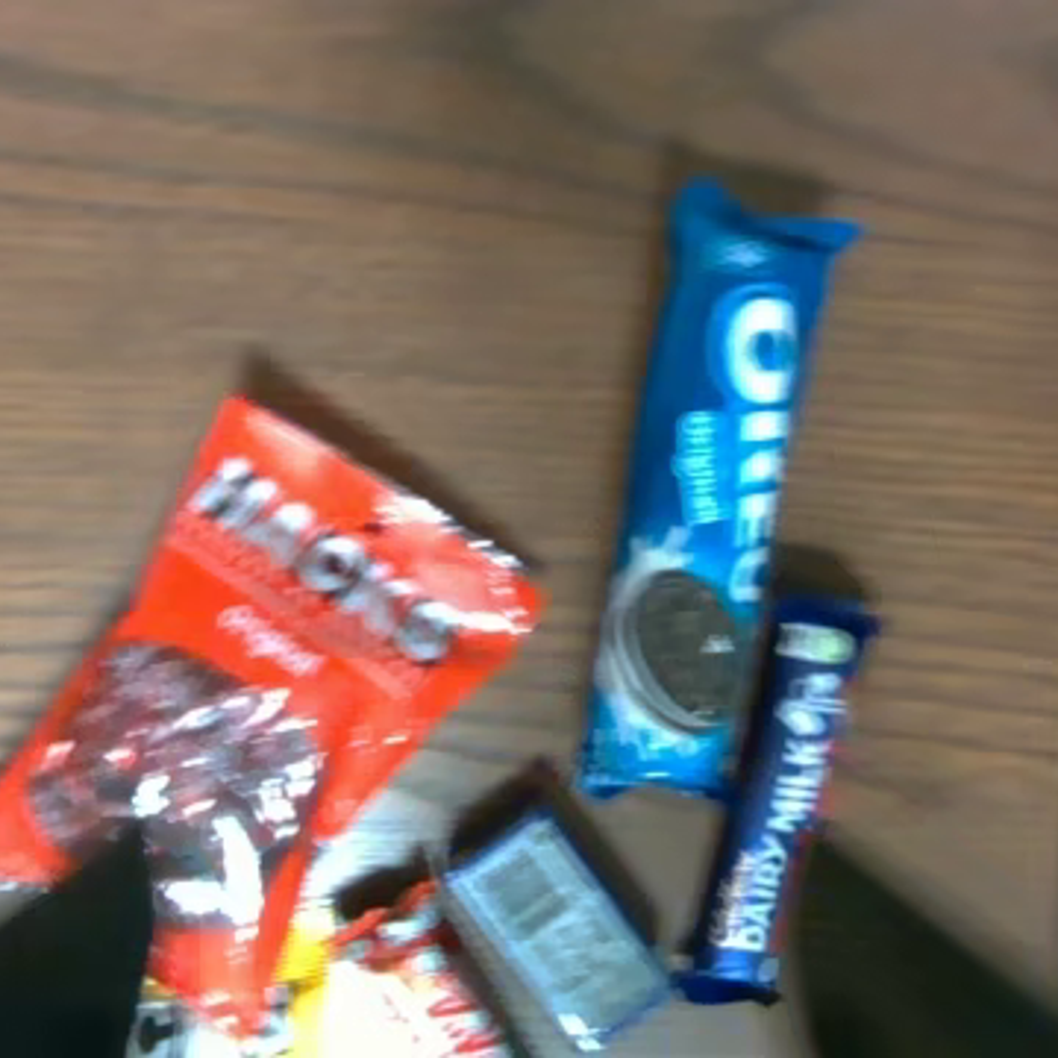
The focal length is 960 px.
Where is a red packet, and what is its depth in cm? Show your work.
Location: (330, 612)
Edge pixels: (112, 626), (370, 794)
Size in pixels = √((370 - 112)² + (794 - 626)²) = 308 px
Real size ≈ 9.3 cm
Distance from the camera = focal length × real size / size in pixels = 960 × 9.3 / 308 = 29.0 cm
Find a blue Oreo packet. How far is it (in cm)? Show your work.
Location: (747, 268)
Edge pixels: (635, 783), (765, 216)
Size in pixels = √((765 - 635)² + (783 - 216)²) = 582 px
Real size ≈ 16.9 cm
Distance from the camera = focal length × real size / size in pixels = 960 × 16.9 / 582 = 27.9 cm
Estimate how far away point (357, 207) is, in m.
0.302
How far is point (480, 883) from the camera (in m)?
0.299
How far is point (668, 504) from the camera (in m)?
0.276
